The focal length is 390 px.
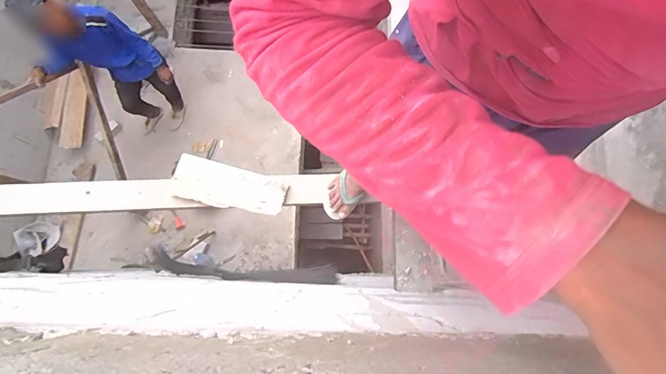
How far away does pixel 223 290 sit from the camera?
57.13 inches

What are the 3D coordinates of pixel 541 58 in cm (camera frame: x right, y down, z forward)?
(18.4, -11.4, 33.9)

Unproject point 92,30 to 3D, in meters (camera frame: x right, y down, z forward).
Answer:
(-1.343, -0.878, 2.196)

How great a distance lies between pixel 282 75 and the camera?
238 mm

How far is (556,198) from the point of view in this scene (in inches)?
7.06

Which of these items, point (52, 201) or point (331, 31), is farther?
point (52, 201)

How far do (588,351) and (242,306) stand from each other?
1291 millimetres

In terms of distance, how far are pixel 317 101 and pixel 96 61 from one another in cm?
275.6

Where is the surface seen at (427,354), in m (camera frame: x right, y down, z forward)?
(0.067, 0.118, 0.279)

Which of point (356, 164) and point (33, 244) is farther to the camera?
point (33, 244)

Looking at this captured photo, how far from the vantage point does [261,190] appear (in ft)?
4.08

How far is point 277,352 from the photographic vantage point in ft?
0.91

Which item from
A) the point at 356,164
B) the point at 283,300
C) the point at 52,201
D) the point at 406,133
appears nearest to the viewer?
the point at 406,133

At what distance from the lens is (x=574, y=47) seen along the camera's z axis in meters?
0.31

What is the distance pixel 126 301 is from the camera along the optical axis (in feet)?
4.57

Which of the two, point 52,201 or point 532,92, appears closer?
point 532,92

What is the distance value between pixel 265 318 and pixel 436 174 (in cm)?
129.6

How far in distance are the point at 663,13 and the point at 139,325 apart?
1537 mm

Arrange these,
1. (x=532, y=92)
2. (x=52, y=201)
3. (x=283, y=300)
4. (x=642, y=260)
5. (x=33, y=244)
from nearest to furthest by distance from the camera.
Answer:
(x=642, y=260)
(x=532, y=92)
(x=52, y=201)
(x=283, y=300)
(x=33, y=244)

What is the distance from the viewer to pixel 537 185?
7.25 inches

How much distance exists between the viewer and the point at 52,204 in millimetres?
1191

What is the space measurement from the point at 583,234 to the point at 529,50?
230mm

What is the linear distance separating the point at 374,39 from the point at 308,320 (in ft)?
4.08
